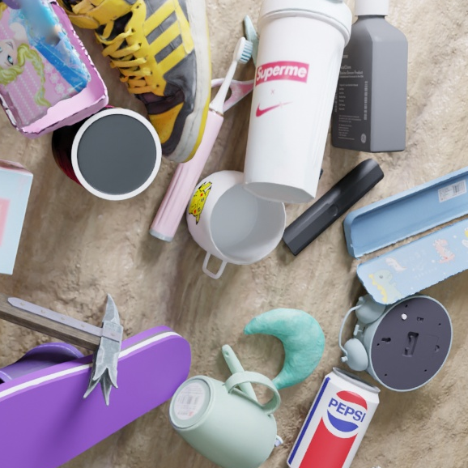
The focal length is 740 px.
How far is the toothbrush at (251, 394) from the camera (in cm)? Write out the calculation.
Edges: (223, 344), (280, 445)
Actual size across the line of sight ≈ 13.5 cm
Size in pixels = √((280 - 223)² + (445 - 344)²) = 116 px
Depth = focal length × actual size / size in pixels = 740 × 13.5 / 116 = 86.1 cm
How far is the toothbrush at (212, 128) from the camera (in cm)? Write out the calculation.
Edges: (251, 42), (150, 235)
Actual size across the line of sight ≈ 22.3 cm
Size in pixels = √((251 - 150)² + (235 - 42)²) = 218 px
Depth = focal length × actual size / size in pixels = 740 × 22.3 / 218 = 75.7 cm
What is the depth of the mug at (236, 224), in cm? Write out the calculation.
Edges: (219, 171), (218, 278)
Actual size across the line of sight ≈ 11.3 cm
Size in pixels = √((219 - 218)² + (278 - 171)²) = 107 px
Depth = focal length × actual size / size in pixels = 740 × 11.3 / 107 = 78.1 cm
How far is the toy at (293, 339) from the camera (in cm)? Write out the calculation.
Edges: (264, 312), (304, 380)
Actual size across the line of sight ≈ 9.2 cm
Size in pixels = √((304 - 264)² + (380 - 312)²) = 79 px
Depth = focal length × actual size / size in pixels = 740 × 9.2 / 79 = 86.2 cm
